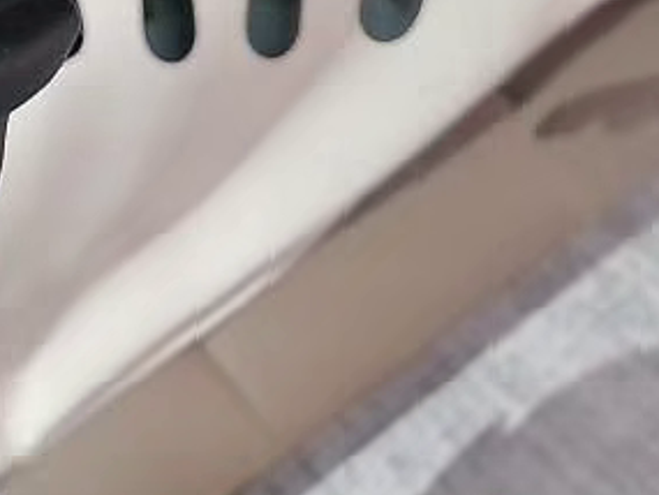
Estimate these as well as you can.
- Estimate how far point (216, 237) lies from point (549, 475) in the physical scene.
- approximately 0.42 meters
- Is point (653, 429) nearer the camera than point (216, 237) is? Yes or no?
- no
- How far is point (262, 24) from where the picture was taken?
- approximately 0.17 meters
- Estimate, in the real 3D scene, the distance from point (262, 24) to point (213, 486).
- approximately 0.27 meters
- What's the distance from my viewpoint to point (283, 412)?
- approximately 0.38 meters
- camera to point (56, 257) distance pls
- approximately 0.27 meters
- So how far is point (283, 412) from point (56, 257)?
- approximately 0.16 meters
